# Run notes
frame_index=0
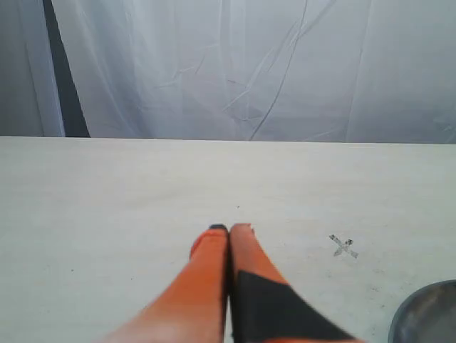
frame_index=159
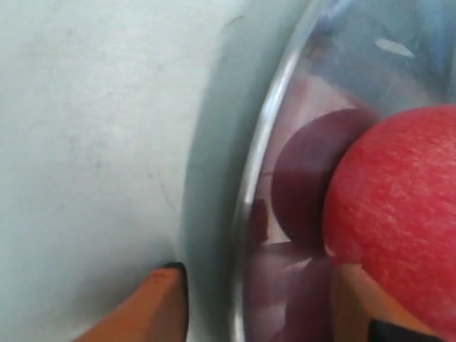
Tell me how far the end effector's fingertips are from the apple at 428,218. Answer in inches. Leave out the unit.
2.0

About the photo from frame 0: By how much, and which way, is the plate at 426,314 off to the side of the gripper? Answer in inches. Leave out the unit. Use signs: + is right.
7.2

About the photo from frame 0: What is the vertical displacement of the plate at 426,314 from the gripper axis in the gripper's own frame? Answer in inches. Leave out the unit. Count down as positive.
7.2

